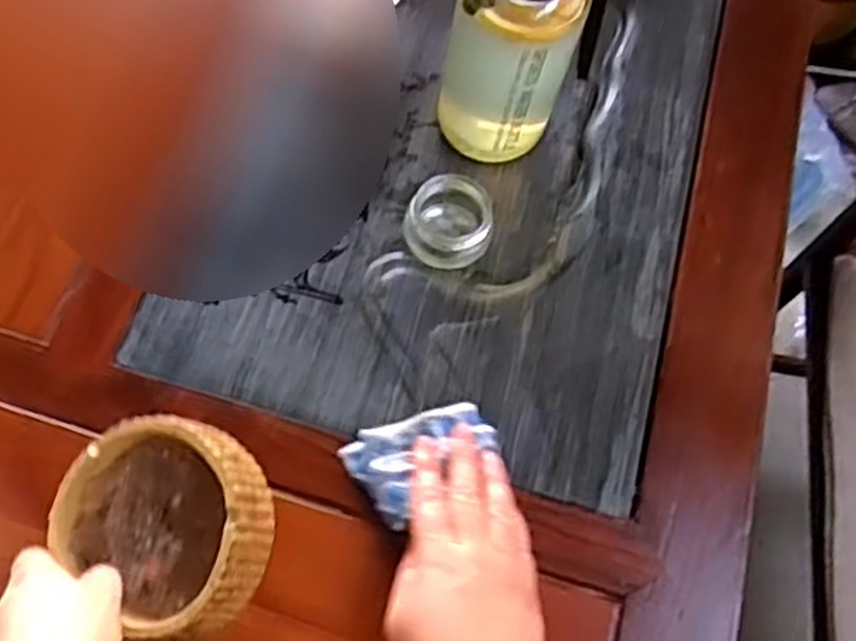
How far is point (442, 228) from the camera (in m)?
0.631
